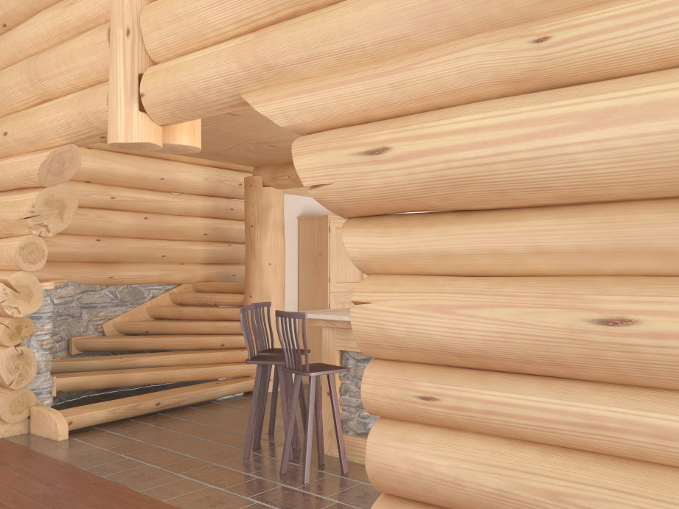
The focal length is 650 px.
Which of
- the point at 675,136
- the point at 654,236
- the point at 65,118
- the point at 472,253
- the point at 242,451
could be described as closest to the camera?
the point at 675,136

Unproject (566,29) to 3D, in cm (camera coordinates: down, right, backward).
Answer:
(-96, 97, -283)

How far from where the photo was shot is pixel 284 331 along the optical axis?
5180mm

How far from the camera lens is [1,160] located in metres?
6.47

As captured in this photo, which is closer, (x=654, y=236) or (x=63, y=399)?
(x=654, y=236)

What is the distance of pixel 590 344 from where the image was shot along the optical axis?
266cm

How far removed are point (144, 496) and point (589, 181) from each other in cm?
376

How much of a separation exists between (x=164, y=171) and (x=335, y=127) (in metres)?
5.82

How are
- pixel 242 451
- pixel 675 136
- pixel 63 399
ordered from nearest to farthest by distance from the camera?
pixel 675 136
pixel 242 451
pixel 63 399

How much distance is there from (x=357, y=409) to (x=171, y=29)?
11.2 feet

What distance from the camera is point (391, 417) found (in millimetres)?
3405

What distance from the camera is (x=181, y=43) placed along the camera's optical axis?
15.2 ft

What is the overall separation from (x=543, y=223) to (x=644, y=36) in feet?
2.77

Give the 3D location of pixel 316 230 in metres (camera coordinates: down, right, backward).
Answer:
(-0.33, -0.33, -9.26)

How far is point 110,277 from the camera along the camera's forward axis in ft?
28.0

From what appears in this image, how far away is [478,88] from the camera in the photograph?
315cm

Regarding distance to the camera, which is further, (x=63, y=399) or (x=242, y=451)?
(x=63, y=399)

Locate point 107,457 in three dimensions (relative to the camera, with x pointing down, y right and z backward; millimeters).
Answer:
(1775, -2027, -5644)

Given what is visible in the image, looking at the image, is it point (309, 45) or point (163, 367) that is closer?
point (309, 45)

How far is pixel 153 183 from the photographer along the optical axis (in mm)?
8973

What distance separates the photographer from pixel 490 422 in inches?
117

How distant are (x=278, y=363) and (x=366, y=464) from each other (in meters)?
2.34

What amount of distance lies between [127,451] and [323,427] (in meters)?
1.78
